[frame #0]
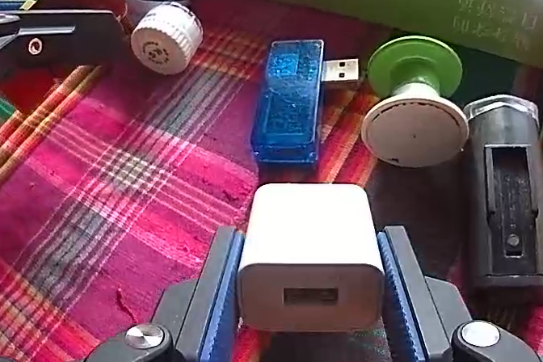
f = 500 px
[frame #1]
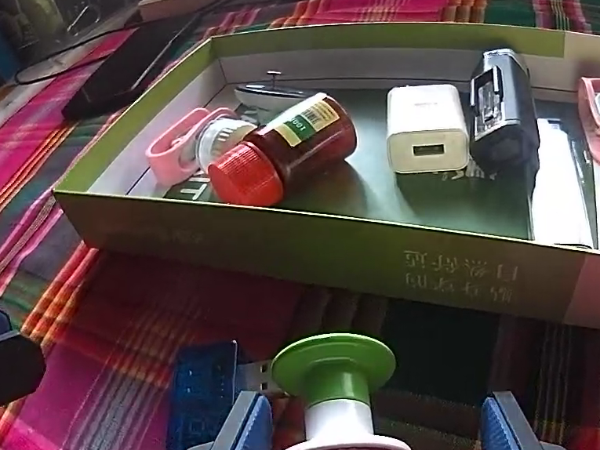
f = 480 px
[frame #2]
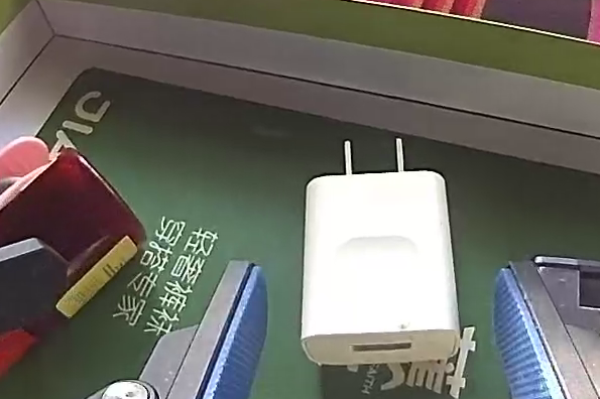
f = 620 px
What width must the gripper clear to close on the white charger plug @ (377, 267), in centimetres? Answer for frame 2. 3.2 centimetres
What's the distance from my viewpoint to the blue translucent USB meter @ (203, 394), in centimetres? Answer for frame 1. 13.2 centimetres
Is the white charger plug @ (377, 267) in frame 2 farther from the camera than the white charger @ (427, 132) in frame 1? no
